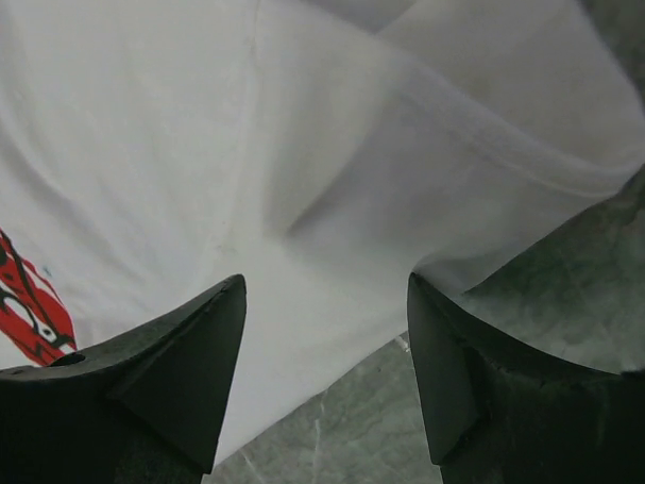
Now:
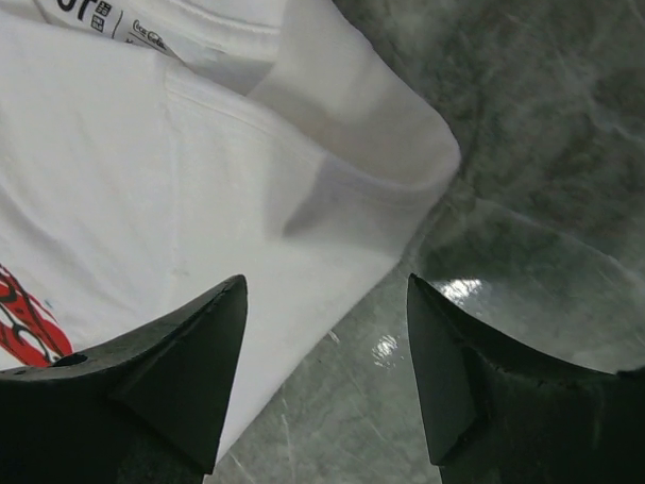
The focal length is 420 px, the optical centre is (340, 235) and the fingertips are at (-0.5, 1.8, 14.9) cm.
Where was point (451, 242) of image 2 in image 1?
[589, 254]
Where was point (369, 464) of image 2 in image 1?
[410, 479]
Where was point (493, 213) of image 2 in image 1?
out of view
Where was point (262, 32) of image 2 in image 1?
out of view
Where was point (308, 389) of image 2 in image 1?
[356, 397]
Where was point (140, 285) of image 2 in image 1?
[169, 260]
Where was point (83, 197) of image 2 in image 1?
[112, 149]
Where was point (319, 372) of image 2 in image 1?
[374, 381]
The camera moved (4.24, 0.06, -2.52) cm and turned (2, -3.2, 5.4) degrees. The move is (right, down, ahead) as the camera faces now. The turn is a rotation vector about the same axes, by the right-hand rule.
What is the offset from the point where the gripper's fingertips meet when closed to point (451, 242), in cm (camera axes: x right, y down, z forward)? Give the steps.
Same point in image 1: (589, 254)
Lens distortion: small
Without the rotation = (589, 254) rotated by (-2, 3.2, -5.4) degrees = (624, 244)
Parallax in x = 624 - 451 = 173 px
Pixels from centre = 624 - 340 = 284 px
Depth = (focal length * move right - pixels from centre * move ahead) / parallax = (420 * 4.24 - 284 * (-2.52)) / 173 = (1780.8 - (-715.68)) / 173 = 2496.48 / 173 = 14.4 cm
Right of the camera = (x - centre x) * depth / focal length = (451 - 340) * 14.4 / 420 = 3.8 cm
Down from the camera = (y - centre y) * depth / focal length = (242 - 235) * 14.4 / 420 = 0.2 cm
Offset = (right, down, depth) - fingertips = (3.8, 0.2, 14.4) - (-0.5, 1.8, 14.9) = (4.3, -1.6, -0.5) cm
Between the fingers? maybe
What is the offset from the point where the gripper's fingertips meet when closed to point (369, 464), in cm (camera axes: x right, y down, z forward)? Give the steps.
Same point in image 1: (410, 479)
Lens distortion: small
Without the rotation = (410, 479) rotated by (-2, 3.2, -5.4) degrees = (460, 493)
Parallax in x = 460 - 369 = 91 px
Pixels from centre = 460 - 340 = 120 px
Depth = (focal length * move right - pixels from centre * move ahead) / parallax = (420 * 4.24 - 120 * (-2.52)) / 91 = (1780.8 - (-302.4)) / 91 = 2083.2 / 91 = 22.9 cm
Right of the camera = (x - centre x) * depth / focal length = (369 - 340) * 22.9 / 420 = 1.6 cm
Down from the camera = (y - centre y) * depth / focal length = (464 - 235) * 22.9 / 420 = 12.5 cm
Offset = (right, down, depth) - fingertips = (1.6, 12.5, 22.9) - (-0.5, 1.8, 14.9) = (2.1, 10.7, 8.0) cm
Between the fingers? no
